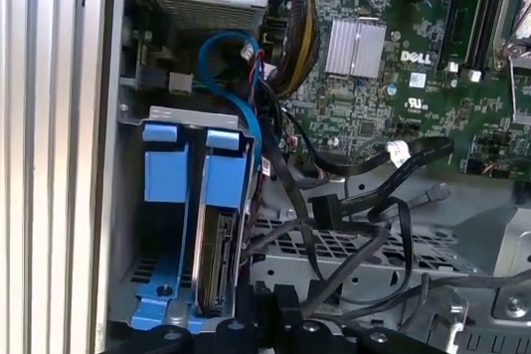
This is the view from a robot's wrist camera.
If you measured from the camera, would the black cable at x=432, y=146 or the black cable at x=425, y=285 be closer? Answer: black cable at x=425, y=285
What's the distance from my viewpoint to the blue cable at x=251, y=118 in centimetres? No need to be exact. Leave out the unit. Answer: 24
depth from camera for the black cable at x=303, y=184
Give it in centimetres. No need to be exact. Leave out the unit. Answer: 34
